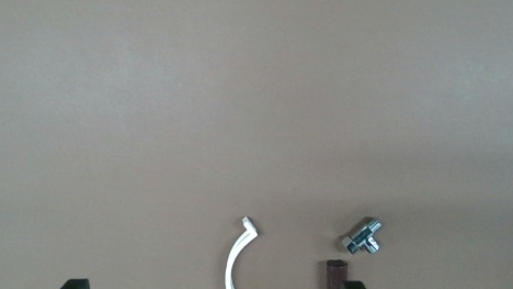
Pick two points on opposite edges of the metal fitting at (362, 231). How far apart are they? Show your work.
Actual size ≈ 3.9 cm
Endpoints: (362, 220), (362, 247)
Apparent size = 247 - 220 = 27 px
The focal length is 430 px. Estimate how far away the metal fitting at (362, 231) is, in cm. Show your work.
Depth = focal length × actual size / apparent size = 430 × 3.9 / 27 = 62.1 cm
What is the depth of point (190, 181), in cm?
61.5
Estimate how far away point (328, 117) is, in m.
0.60
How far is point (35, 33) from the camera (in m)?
0.61
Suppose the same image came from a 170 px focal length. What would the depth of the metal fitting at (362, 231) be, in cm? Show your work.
Depth = focal length × actual size / apparent size = 170 × 3.9 / 27 = 24.6 cm
